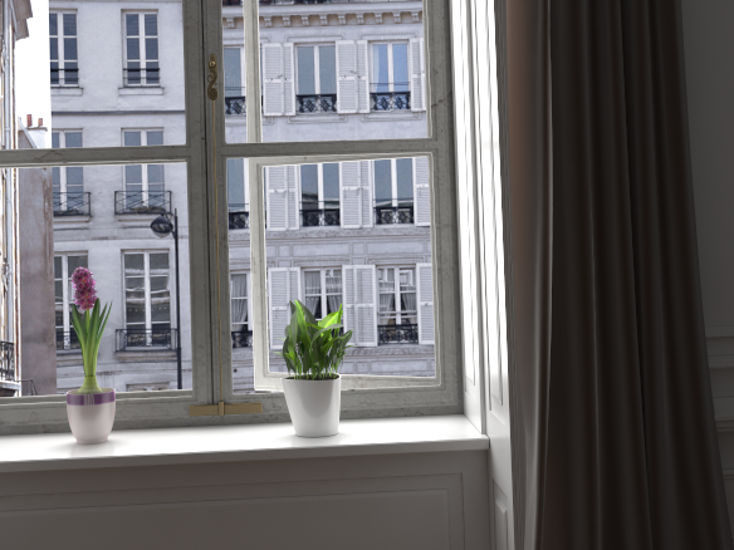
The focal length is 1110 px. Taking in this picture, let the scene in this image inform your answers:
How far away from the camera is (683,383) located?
2525 mm

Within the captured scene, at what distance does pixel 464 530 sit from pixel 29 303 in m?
3.62

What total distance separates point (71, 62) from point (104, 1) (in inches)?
14.9

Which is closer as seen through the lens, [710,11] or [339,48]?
[710,11]

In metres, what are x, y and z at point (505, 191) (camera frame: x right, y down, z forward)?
(0.33, -0.20, 2.59)

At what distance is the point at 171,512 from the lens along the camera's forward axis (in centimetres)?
293

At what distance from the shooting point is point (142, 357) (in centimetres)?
606

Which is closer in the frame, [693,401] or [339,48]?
[693,401]

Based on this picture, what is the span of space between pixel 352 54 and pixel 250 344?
169 cm

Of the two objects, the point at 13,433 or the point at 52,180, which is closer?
the point at 13,433

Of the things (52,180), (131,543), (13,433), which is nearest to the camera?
(131,543)

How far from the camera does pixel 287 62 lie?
19.9 feet

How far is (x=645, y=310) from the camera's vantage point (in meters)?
2.47

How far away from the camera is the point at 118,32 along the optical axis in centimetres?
598

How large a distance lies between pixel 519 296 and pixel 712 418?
538 millimetres

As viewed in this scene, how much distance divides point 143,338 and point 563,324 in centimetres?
392

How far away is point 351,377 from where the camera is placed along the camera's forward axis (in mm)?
3581

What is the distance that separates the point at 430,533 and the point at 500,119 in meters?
1.12

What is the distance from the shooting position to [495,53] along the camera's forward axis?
8.48 feet

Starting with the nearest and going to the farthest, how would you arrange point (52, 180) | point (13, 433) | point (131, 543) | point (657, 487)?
1. point (657, 487)
2. point (131, 543)
3. point (13, 433)
4. point (52, 180)

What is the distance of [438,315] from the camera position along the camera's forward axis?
328 centimetres

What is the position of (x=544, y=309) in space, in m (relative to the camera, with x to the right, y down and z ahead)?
(0.39, 0.07, 2.45)

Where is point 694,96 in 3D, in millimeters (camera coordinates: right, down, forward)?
(782, -427, 2618)
